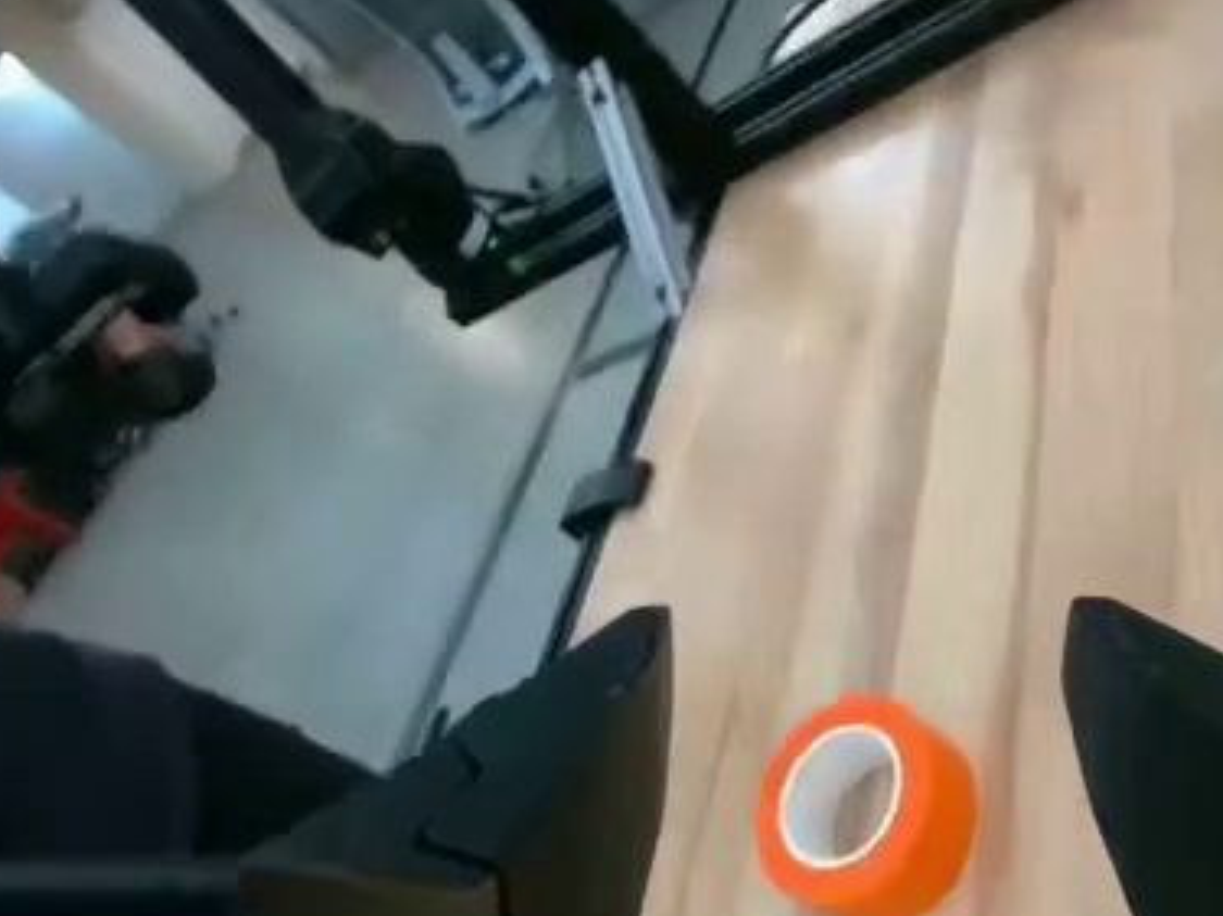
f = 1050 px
At what distance from the camera does the orange tape at 872,881 appear, in inches?
That's 10.9 inches.
Can you estimate how wide the orange tape at 872,881 actually is, in inches?
Just about 2.5 inches.
